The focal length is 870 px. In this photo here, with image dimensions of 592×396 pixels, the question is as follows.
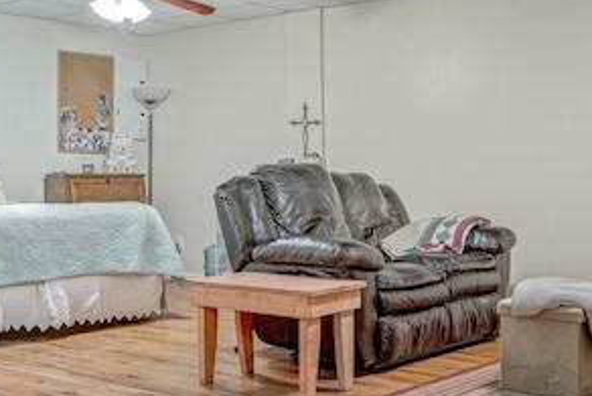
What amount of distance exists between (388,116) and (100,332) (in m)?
2.69

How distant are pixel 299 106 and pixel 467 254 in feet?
8.90

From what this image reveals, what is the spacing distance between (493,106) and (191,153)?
3094 mm

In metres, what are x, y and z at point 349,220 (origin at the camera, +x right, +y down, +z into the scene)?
(0.33, 0.13, 5.23)

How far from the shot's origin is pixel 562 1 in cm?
578

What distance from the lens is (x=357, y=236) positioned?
5.21 m

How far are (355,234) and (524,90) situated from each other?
1.77 meters

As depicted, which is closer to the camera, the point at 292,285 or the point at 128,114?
the point at 292,285

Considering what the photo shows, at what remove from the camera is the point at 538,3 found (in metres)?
5.90

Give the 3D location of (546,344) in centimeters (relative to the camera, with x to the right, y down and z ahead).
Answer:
(106, 62, 364)

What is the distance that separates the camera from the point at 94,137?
26.2 feet

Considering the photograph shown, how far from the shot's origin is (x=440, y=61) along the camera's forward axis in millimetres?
6435

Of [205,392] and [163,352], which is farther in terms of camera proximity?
[163,352]

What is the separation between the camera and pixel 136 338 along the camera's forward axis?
5.41 metres

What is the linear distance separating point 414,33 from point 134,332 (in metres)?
3.00

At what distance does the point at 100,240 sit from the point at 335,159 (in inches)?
85.9

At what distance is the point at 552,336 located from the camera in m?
3.62

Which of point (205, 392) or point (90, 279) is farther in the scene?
point (90, 279)

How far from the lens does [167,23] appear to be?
7.76m

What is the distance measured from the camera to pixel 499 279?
17.1 ft

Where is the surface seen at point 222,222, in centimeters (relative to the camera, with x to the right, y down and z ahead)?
(-39, 13, 471)

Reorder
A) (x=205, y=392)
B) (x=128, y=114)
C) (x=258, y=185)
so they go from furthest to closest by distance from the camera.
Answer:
(x=128, y=114) → (x=258, y=185) → (x=205, y=392)

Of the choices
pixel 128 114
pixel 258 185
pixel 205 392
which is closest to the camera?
pixel 205 392
